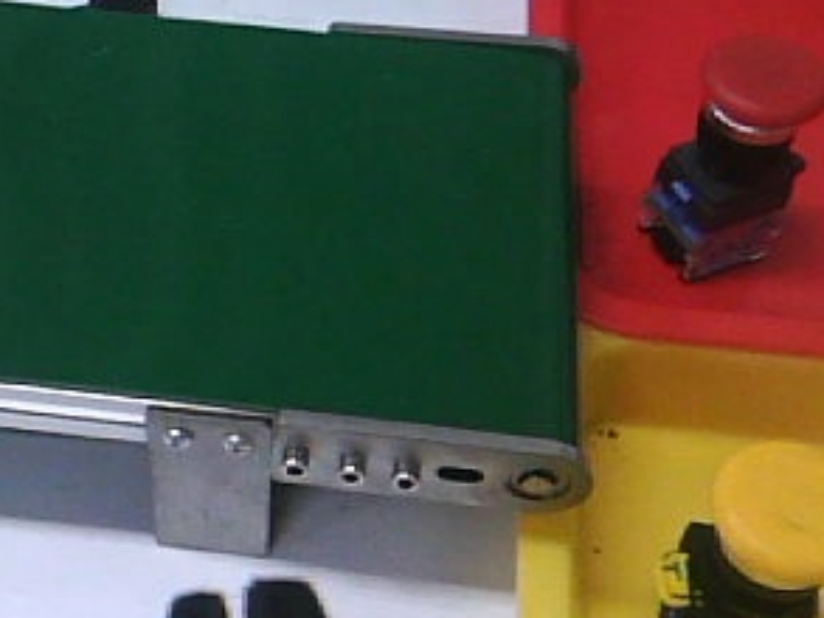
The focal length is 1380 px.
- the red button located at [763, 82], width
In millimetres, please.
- 34 millimetres
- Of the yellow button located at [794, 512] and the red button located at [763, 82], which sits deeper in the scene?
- The red button
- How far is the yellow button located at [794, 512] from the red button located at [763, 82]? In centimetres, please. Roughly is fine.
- 15 centimetres
